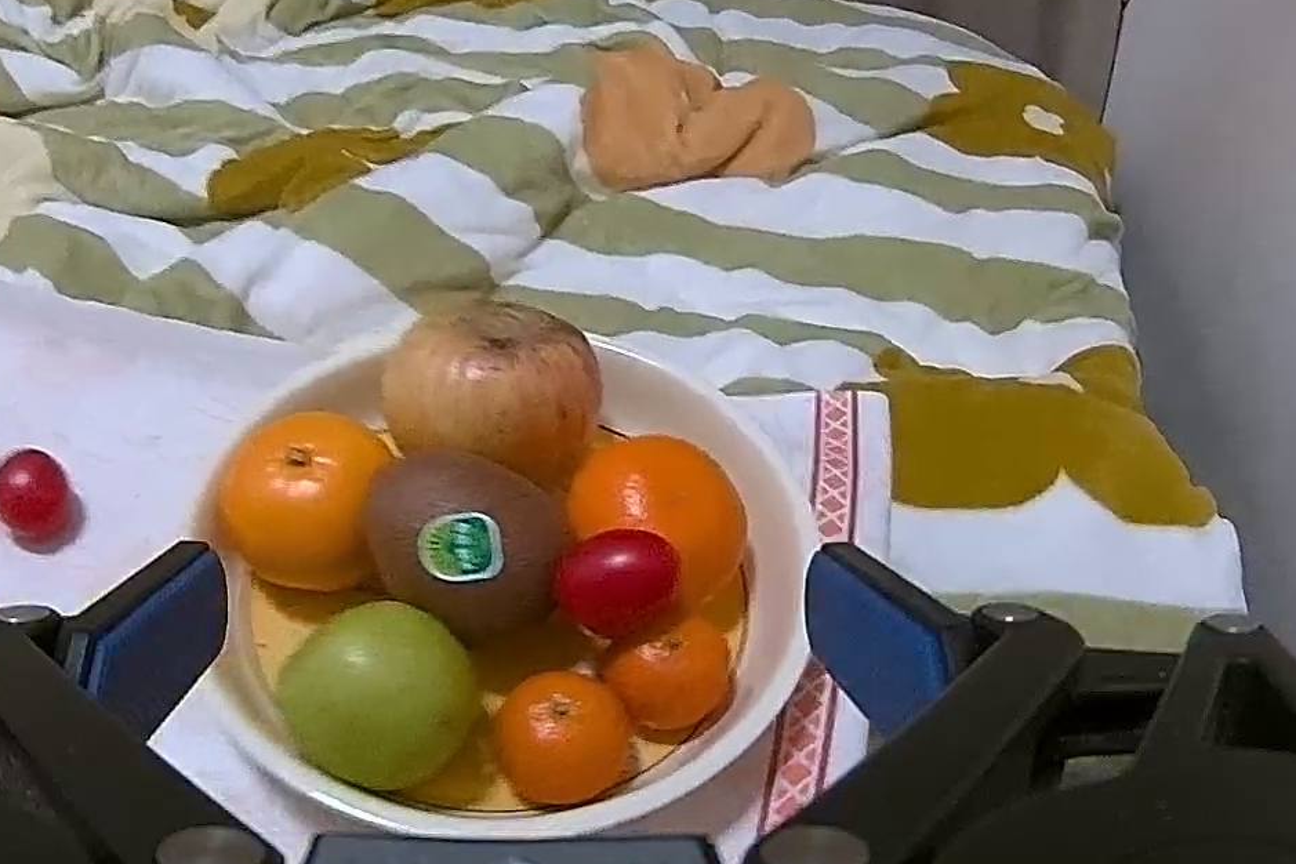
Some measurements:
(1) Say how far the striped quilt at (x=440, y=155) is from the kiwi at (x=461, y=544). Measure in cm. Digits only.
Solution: 57.4
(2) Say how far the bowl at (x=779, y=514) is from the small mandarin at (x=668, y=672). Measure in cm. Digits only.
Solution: 7.4
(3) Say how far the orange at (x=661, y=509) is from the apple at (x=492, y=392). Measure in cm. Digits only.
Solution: 6.3
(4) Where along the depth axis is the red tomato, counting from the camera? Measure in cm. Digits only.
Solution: 27.2
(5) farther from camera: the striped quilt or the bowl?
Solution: striped quilt
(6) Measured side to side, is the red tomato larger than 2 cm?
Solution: yes
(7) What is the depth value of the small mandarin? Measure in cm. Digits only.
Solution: 27.4
